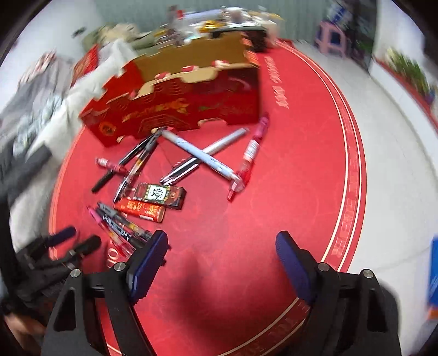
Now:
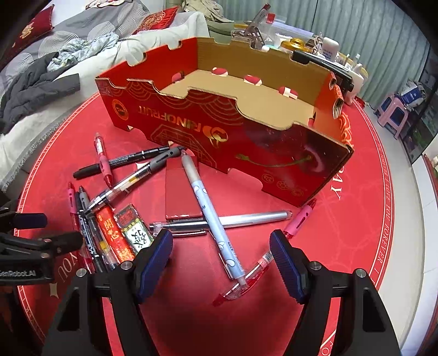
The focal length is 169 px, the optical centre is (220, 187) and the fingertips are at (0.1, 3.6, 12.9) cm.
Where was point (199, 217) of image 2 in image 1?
[191, 157]
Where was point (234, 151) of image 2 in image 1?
[196, 108]
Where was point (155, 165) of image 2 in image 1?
[150, 146]
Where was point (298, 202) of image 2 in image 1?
[253, 118]
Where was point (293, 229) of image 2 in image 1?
[258, 133]
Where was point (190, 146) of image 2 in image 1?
[167, 122]
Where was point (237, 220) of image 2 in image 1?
[215, 146]
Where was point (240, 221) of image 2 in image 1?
[217, 145]
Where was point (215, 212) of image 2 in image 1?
[198, 148]
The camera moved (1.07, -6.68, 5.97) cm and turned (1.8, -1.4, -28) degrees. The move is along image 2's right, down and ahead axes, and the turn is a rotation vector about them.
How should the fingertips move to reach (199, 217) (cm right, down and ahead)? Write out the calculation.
Match in image 1: (191, 157)
Lens distortion: small
Without the rotation = (191, 157) rotated by (-1.8, 1.4, 28) degrees = (211, 153)
Disparity in y = 153 - 217 = -64 px
Pixels from centre = 153 - 187 = -34 px
Depth = (focal length * move down - pixels from centre * move ahead) / disparity = (169 * (-6.68) - (-34) * 5.97) / (-64) = (-1128.92 - (-202.98)) / (-64) = -925.94 / (-64) = 14.5 cm
Right of the camera = (x - centre x) * depth / focal length = (199 - 220) * 14.5 / 169 = -1.8 cm
Down from the camera = (y - centre y) * depth / focal length = (217 - 187) * 14.5 / 169 = 2.6 cm
Offset = (right, down, depth) - fingertips = (-1.8, 2.6, 14.5) - (0.1, 3.6, 12.9) = (-1.9, -1.0, 1.6) cm
Would the fingertips close on that exact spot? no
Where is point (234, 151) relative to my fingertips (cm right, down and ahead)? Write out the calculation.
Match in image 1: (196, 108)
Lens distortion: too large to triangulate
Estimated depth ~ 14.0 cm
Right of the camera = (x - centre x) * depth / focal length = (234 - 220) * 14.0 / 169 = 1.2 cm
Down from the camera = (y - centre y) * depth / focal length = (151 - 187) * 14.0 / 169 = -3.0 cm
Offset = (right, down, depth) - fingertips = (1.2, -3.0, 14.0) - (0.1, 3.6, 12.9) = (1.1, -6.6, 1.1) cm
Would the fingertips close on that exact spot? no
